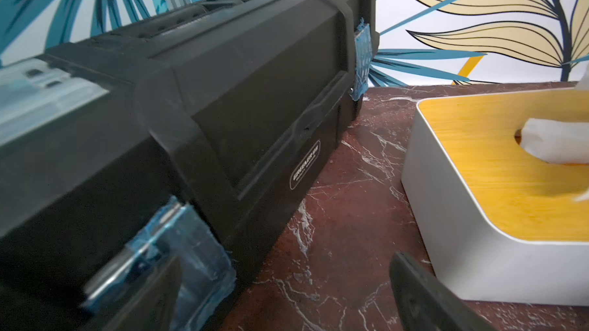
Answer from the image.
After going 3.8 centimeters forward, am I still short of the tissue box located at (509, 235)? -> no
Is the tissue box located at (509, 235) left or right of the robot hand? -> right
